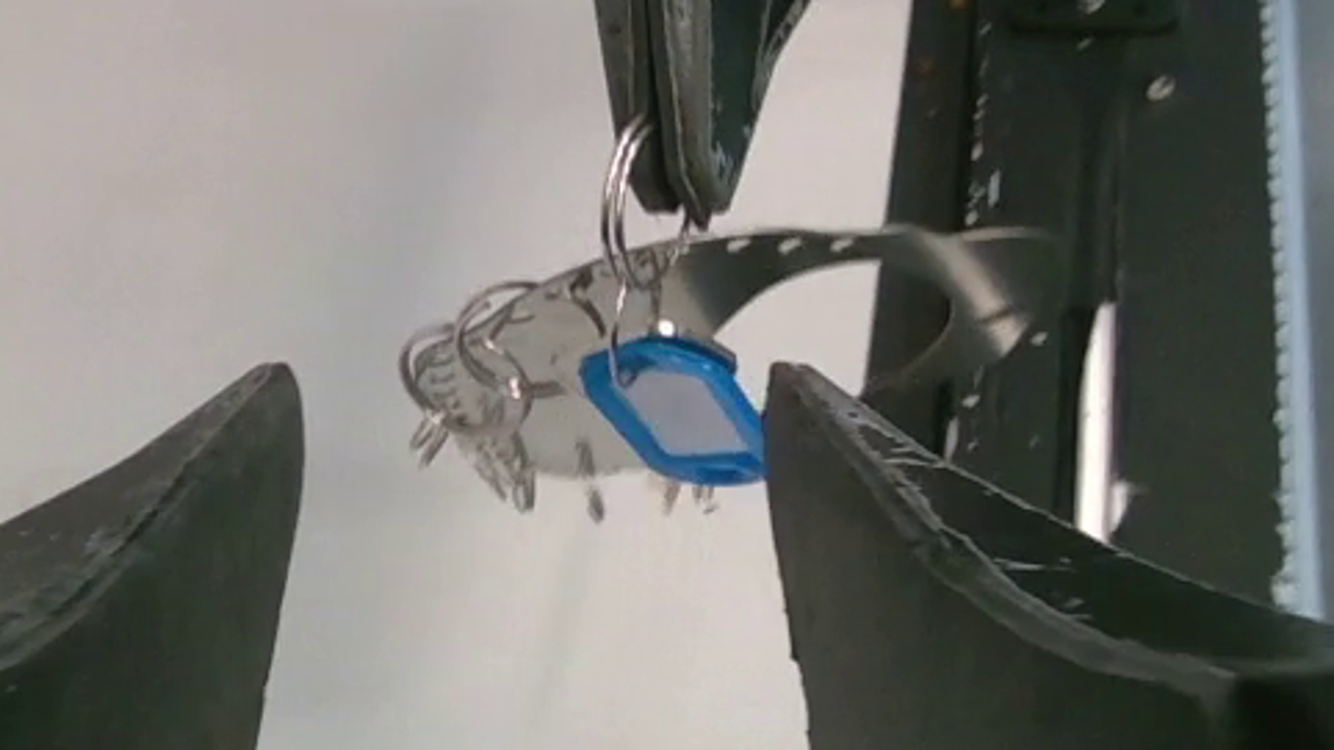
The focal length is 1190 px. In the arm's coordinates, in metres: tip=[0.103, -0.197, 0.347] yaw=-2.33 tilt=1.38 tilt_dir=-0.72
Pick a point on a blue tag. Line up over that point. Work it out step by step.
Blue tag: pixel (671, 402)
Going straight down, the gripper lands at: (752, 722)
Offset right in the picture ~ 0.014 m (measured in the arm's xy plane; from this camera angle, the point appears left of the landing spot)
Offset up in the picture ~ 0.007 m
Picture right, in the arm's axes = (cos(yaw), sin(yaw)) = (cos(-2.33), sin(-2.33)) = (-0.688, -0.725)
Picture up, in the arm's axes = (-sin(yaw), cos(yaw)) = (0.725, -0.688)
Move = offset right * picture right + offset up * picture up = 0.014 * (-0.688, -0.725) + 0.007 * (0.725, -0.688) = (-0.005, -0.015) m
New position = tip + move = (0.103, -0.197) + (-0.005, -0.015) = (0.098, -0.212) m
Length of the move = sqrt((-0.005)**2 + (-0.015)**2) = 0.016 m
Lined up to begin with (within 0.02 m)? 0.016 < 0.02, so yes
